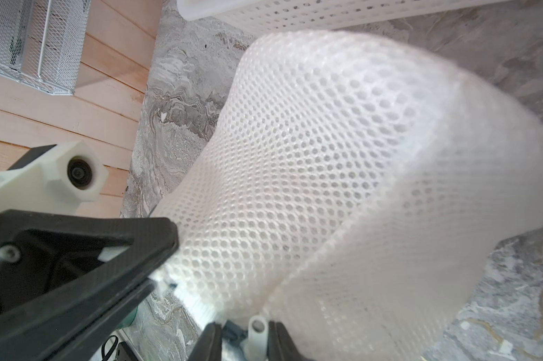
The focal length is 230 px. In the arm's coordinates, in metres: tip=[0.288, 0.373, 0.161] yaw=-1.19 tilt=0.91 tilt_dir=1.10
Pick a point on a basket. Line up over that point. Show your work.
Basket: pixel (260, 16)
Going straight down, the gripper lands at: (247, 334)
Offset right in the picture: about -0.053 m (as if seen from straight overhead; perspective puts the point's pixel right of the landing spot)
Offset up in the picture: about 0.244 m
Picture right, in the arm's axes = (cos(yaw), sin(yaw)) = (cos(-1.19), sin(-1.19)) = (0.372, -0.928)
Picture up, in the arm's axes = (-sin(yaw), cos(yaw)) = (0.928, 0.372)
Move = offset right * picture right + offset up * picture up = -0.053 * (0.372, -0.928) + 0.244 * (0.928, 0.372) = (0.207, 0.140) m
Goal = tip + move = (0.288, 0.373) + (0.207, 0.140) = (0.495, 0.513) m
Distance to move = sqrt(0.207^2 + 0.140^2) = 0.250 m
Lined up before the move (within 0.02 m)? 0.250 >= 0.02, so no
